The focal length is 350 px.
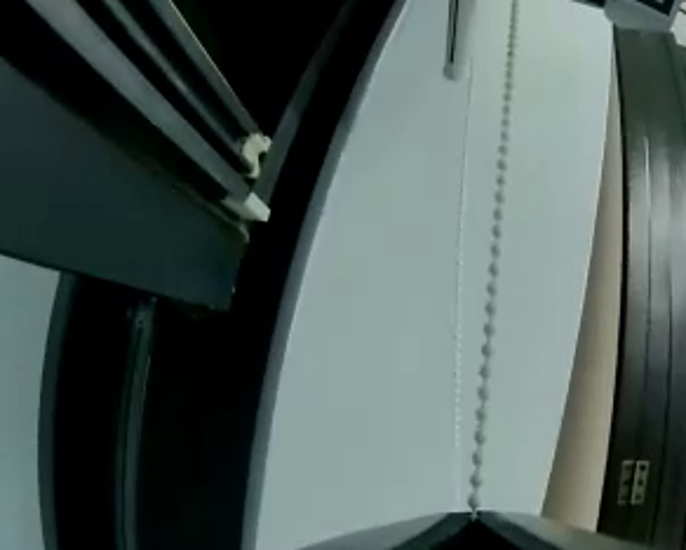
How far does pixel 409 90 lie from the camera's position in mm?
344

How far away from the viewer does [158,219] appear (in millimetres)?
206

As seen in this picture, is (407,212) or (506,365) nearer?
(506,365)

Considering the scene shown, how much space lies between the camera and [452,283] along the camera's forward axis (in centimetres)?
28.9

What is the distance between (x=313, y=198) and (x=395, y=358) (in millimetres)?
149

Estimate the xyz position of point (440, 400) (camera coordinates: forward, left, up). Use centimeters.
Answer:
(26.8, -7.6, -10.2)

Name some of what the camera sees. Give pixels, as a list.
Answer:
- bead chain (492, 273)

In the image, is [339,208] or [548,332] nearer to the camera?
[548,332]

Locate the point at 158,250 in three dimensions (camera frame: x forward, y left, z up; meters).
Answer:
(0.211, 0.107, 0.016)

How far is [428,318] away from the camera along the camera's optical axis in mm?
287

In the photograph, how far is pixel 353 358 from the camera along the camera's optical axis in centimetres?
29.1

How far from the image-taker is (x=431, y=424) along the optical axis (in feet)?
0.870

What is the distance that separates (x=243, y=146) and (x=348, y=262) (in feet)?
0.402

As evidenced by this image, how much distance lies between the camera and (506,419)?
25.1 centimetres

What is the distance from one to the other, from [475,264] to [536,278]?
2.19 inches

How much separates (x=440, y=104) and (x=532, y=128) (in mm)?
93

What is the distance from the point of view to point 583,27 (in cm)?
32.7
